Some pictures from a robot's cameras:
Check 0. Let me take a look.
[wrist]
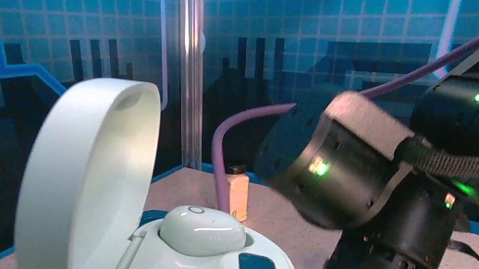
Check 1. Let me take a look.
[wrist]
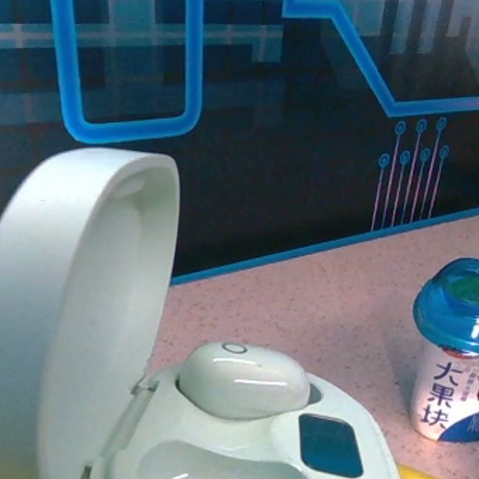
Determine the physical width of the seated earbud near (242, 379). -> 12 millimeters
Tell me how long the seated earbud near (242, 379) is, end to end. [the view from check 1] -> 20 millimeters
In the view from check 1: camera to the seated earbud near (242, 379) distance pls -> 81 millimeters
